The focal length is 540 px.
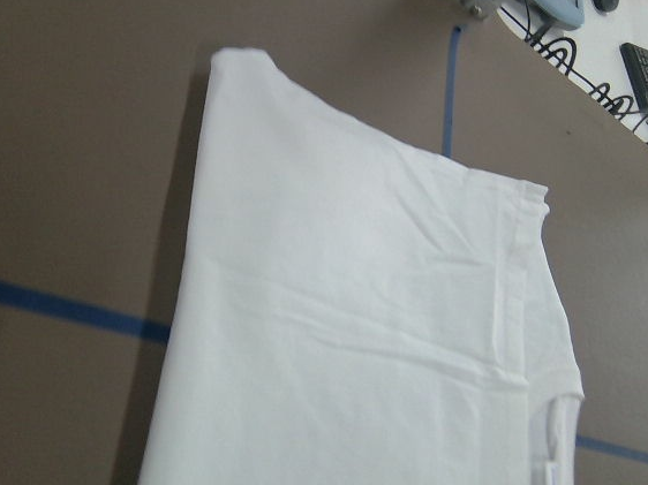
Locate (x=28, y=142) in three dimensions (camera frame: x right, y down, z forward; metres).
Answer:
(-0.138, -0.047, 0.246)

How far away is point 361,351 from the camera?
0.335 meters

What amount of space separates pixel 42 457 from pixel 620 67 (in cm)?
109.8

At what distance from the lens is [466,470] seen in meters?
0.364

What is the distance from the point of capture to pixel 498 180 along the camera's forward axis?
47.8 centimetres

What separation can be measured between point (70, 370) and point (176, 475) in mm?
69

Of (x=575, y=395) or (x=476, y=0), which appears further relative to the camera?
(x=476, y=0)

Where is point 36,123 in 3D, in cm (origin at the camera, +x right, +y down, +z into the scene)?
(-13.7, -5.6, 25.1)

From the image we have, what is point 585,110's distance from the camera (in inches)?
24.67

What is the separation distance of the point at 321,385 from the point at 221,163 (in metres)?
0.141

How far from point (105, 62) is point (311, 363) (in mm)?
200

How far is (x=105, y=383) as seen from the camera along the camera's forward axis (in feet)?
0.789

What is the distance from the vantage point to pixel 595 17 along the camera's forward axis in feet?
3.218

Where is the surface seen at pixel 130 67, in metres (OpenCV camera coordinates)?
(-0.105, -0.095, 0.289)

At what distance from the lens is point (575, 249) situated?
0.533 metres

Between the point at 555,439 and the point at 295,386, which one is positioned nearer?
the point at 295,386

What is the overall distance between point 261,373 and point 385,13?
0.312 metres

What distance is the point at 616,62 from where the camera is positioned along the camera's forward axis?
38.83 inches

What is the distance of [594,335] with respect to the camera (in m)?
0.513

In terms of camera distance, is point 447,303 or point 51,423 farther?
point 447,303

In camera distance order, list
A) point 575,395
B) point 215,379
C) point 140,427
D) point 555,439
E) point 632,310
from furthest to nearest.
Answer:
point 632,310, point 575,395, point 555,439, point 215,379, point 140,427

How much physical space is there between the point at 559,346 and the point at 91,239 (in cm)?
39.0

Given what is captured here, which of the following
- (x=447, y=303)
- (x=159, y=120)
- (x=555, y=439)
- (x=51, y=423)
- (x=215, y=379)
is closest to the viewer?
(x=51, y=423)
